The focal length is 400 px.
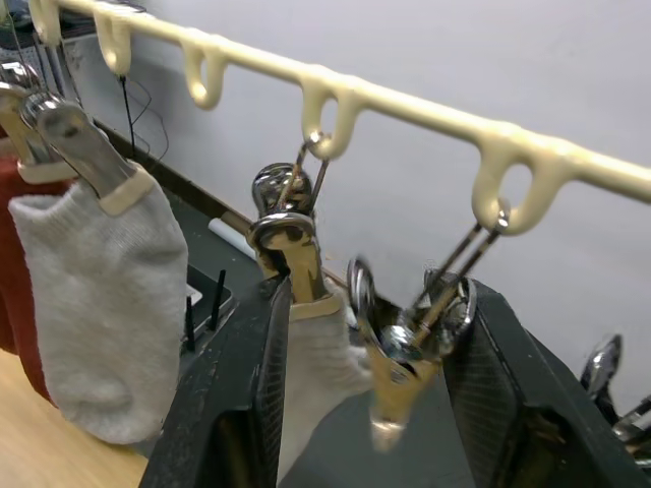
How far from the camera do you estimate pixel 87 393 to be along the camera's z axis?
21.7 centimetres

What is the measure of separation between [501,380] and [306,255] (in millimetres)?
57

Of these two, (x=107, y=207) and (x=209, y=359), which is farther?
(x=107, y=207)

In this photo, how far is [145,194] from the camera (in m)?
0.167

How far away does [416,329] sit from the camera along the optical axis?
8.5cm

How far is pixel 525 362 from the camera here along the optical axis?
67 millimetres

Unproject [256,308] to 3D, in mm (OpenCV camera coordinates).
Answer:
(-14, 14, 81)

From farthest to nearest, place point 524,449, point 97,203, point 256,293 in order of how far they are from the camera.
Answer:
point 97,203, point 256,293, point 524,449

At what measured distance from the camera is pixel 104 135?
0.153 m

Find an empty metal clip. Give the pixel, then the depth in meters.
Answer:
[393, 356], 0.091 meters

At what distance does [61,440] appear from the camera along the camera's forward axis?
25.0 centimetres

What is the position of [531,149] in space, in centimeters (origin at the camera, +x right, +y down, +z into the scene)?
(3.8, -1.7, 7.1)

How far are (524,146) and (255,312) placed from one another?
6.0 cm

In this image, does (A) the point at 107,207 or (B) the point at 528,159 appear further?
(A) the point at 107,207

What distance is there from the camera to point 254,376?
0.210 ft

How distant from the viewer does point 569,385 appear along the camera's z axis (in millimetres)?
64

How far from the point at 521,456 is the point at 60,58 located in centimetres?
112.2
